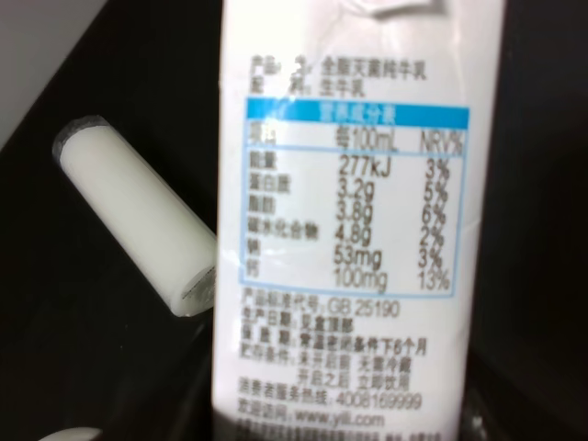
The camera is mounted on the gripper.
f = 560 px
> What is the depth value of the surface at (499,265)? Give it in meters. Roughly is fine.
It's 0.33 meters away.
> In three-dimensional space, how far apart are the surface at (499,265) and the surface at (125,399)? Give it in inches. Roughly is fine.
Around 10 inches.
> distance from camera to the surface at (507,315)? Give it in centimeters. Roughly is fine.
It's about 32 centimeters away.
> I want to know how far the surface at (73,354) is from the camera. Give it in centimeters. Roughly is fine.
I'd say 39 centimeters.
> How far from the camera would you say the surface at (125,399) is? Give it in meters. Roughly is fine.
0.36 meters from the camera.
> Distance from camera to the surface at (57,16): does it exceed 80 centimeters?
No
